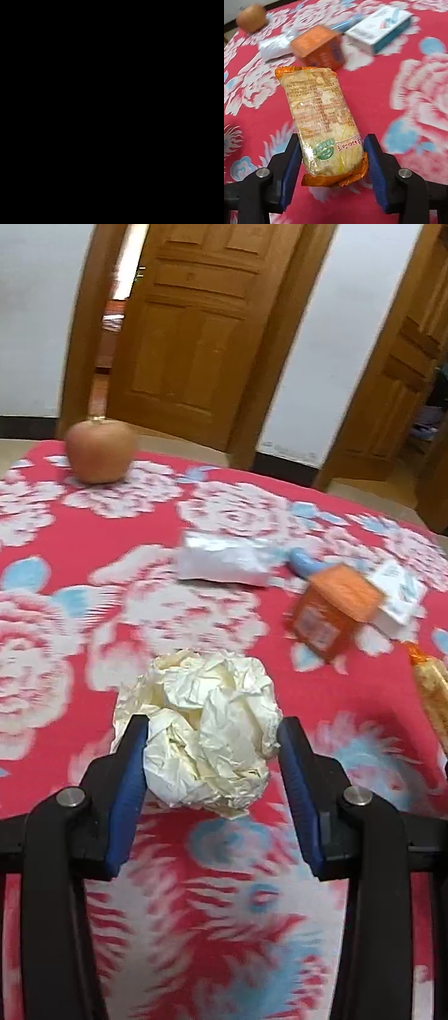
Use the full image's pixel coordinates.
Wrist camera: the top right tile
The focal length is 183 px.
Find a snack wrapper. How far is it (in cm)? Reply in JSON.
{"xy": [323, 118], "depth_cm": 11.8}
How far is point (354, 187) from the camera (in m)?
0.136
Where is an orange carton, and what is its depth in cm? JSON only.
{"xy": [320, 49], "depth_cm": 19.2}
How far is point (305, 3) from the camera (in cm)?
39.2
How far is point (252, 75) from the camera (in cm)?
27.6
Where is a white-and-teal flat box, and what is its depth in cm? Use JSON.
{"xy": [380, 28], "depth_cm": 21.8}
